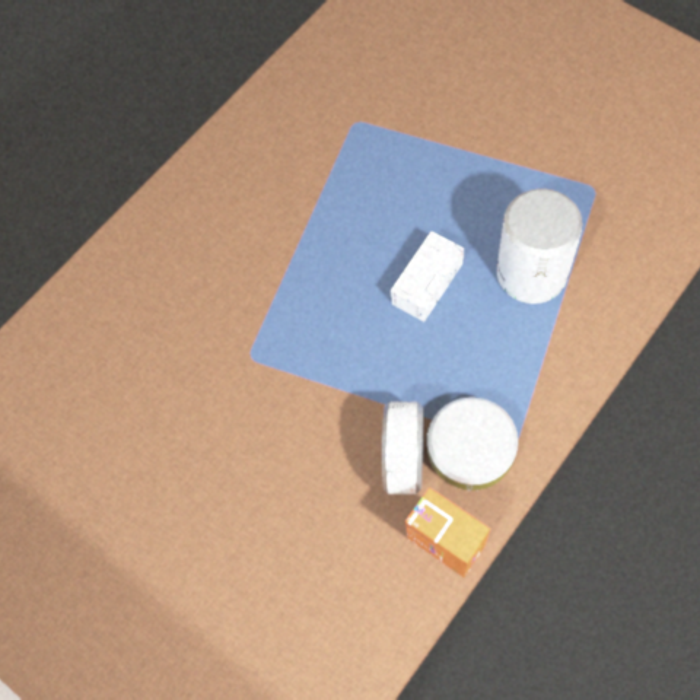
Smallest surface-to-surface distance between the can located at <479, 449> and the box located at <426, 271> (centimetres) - 10 centimetres
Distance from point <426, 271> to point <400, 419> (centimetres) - 18 centimetres
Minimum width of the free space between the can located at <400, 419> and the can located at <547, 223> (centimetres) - 16 centimetres
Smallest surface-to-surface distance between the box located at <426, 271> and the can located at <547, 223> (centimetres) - 4 centimetres
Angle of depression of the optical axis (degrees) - 67 degrees
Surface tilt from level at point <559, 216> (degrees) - 0 degrees
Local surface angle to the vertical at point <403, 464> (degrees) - 53 degrees
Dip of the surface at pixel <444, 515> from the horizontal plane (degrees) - 0 degrees
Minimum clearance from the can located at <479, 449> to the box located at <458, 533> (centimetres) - 3 centimetres
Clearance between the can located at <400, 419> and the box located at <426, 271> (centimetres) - 11 centimetres
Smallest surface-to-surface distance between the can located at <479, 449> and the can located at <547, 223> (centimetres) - 12 centimetres
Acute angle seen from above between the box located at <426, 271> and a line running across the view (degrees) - 57 degrees
